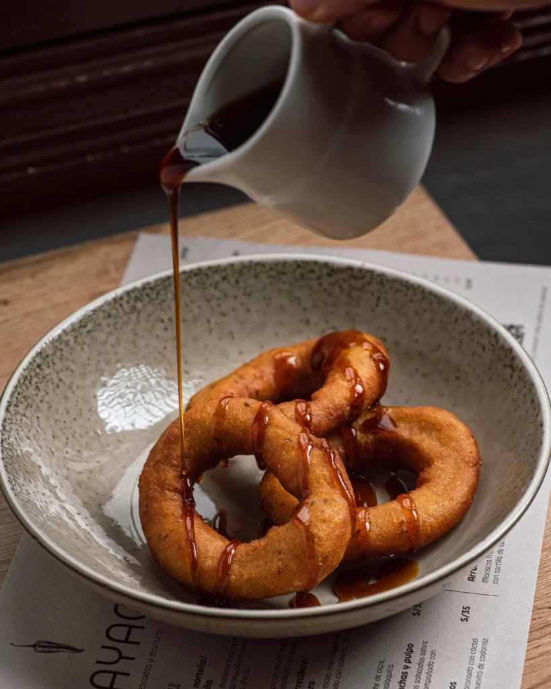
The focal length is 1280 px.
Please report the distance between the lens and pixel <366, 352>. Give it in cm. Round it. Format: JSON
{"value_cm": 48}
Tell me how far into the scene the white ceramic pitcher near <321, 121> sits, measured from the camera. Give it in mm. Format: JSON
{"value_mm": 401}
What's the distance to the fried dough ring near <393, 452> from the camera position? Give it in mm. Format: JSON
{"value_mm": 468}
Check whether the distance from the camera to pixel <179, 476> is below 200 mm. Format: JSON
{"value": false}
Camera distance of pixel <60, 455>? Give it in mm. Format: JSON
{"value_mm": 476}
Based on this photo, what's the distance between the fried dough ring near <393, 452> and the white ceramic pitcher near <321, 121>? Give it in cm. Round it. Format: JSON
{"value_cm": 13}
